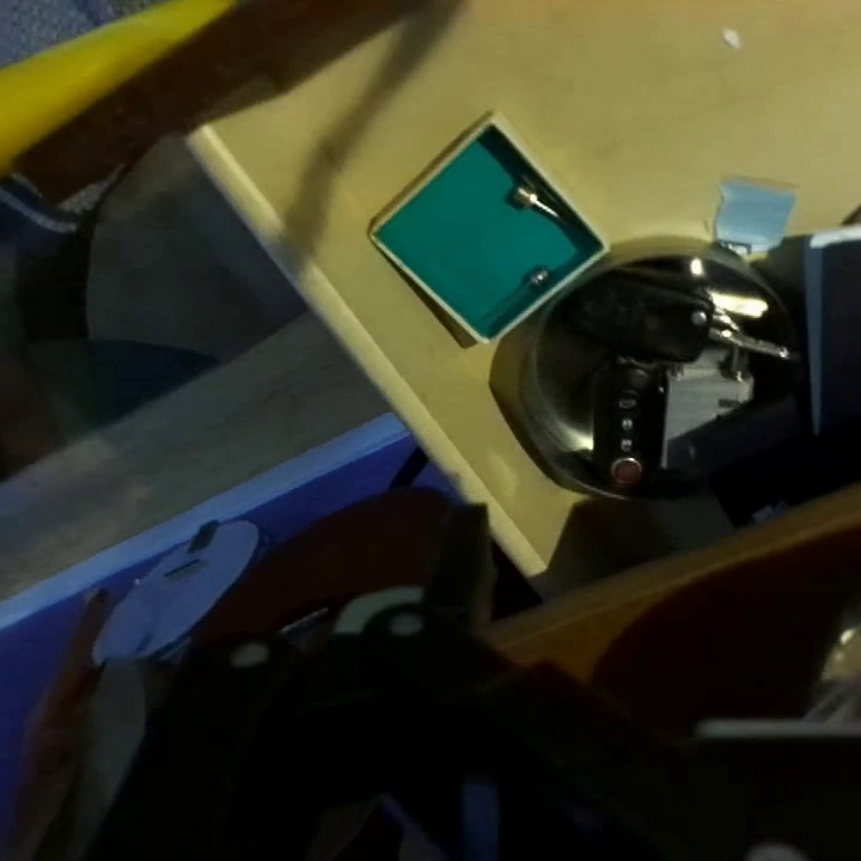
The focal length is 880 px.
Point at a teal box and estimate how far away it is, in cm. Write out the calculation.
Position in the image: (466, 240)
Edge pixels: (428, 169), (541, 302)
Span in pixels = √((541 - 428)² + (302 - 169)²) = 175 px
Physical span ≈ 7.4 cm
Depth = focal length · physical span / span in pixels = 880 · 7.4 / 175 = 37.2 cm
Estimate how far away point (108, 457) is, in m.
1.861
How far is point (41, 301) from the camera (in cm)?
165.2
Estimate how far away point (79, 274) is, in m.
1.615
